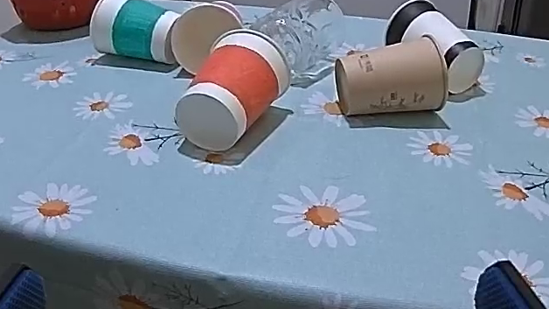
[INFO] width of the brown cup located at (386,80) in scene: 5.7 cm
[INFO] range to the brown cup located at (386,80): 44.4 cm
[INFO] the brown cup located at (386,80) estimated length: 9.7 cm
